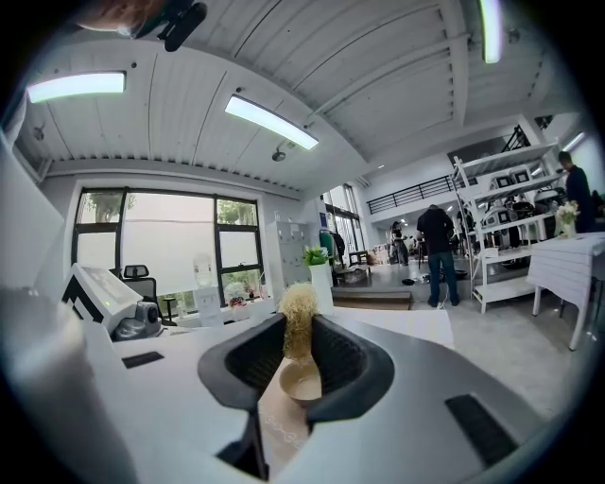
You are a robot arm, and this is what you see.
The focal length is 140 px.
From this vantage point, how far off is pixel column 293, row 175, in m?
~2.851 meters
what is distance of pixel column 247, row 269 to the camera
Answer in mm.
~2754 millimeters
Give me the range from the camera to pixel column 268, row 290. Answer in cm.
~279.7 centimeters
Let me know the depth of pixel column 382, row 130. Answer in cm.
~173.7 centimeters
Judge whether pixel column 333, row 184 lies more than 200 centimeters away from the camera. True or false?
true
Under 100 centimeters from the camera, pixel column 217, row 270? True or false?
false
